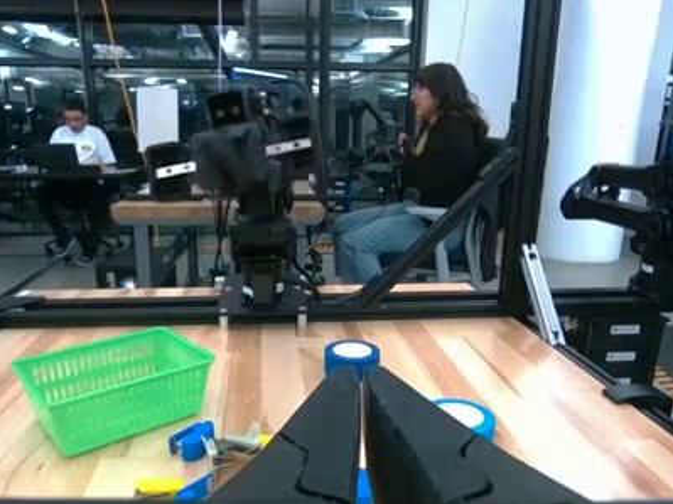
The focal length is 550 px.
Input: How far does the arm still need to advance before the fingertips are even with the green bin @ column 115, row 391?
A: 29 cm
B: 64 cm
C: 138 cm
D: 14 cm
Output: A
Input: State the lateral offset of the green bin with respect to the gripper tips.
A: right 17 cm
B: left 17 cm
Output: B
